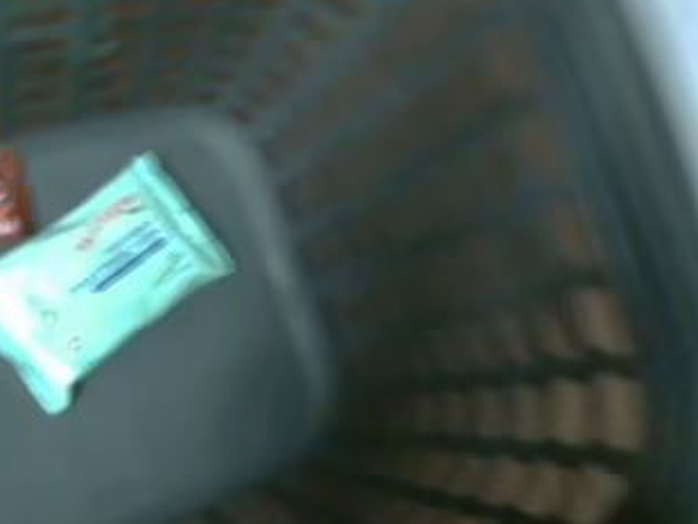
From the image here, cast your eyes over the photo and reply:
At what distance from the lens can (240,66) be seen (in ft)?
1.321

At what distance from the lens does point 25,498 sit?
0.360 m

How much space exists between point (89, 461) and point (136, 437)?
28 mm

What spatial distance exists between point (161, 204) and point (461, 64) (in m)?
0.183

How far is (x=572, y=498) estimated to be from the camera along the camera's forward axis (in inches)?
10.66

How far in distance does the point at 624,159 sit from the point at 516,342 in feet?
0.306

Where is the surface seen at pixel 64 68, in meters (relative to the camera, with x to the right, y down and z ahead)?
(-0.136, -0.092, 0.342)

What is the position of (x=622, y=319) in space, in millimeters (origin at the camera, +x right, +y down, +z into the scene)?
(97, 21, 274)

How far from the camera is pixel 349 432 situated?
1.362ft

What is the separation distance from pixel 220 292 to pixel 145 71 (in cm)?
13.1

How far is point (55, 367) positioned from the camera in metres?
0.363

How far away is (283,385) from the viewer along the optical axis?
17.02 inches

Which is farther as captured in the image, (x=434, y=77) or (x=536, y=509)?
(x=434, y=77)

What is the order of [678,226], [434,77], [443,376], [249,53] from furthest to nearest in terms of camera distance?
1. [249,53]
2. [443,376]
3. [434,77]
4. [678,226]

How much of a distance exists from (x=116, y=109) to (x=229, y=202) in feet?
0.277

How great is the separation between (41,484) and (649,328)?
297 mm

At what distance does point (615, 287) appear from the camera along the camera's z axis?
0.901 ft

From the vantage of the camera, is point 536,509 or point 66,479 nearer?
point 536,509

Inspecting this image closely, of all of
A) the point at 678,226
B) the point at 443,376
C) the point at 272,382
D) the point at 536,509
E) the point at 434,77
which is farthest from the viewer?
the point at 272,382

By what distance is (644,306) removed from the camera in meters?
0.265

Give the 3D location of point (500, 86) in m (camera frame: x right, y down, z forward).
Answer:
(0.057, -0.067, 0.296)

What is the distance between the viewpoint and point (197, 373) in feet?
1.351

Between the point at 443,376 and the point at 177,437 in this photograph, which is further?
the point at 177,437
